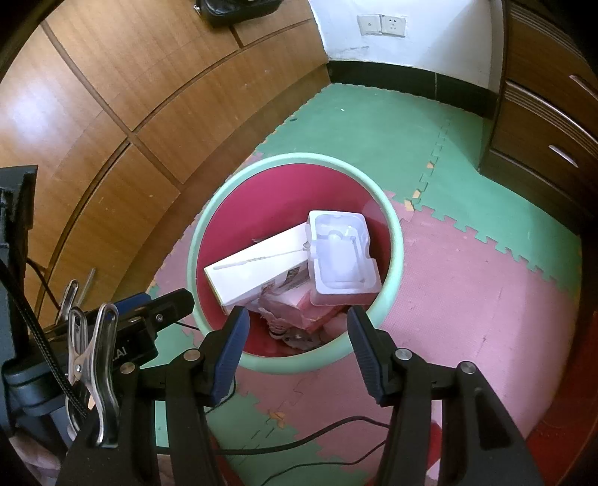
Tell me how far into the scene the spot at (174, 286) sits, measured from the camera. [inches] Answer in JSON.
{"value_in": 23.5}
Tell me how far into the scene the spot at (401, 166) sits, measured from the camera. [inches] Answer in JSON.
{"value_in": 21.2}
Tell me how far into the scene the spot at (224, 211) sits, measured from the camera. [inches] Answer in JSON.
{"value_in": 11.9}
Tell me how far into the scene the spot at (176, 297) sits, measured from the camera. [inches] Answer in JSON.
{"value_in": 5.4}
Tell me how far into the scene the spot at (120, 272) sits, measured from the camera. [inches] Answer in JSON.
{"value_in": 19.8}
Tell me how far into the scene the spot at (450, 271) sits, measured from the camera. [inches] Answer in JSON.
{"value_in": 15.4}
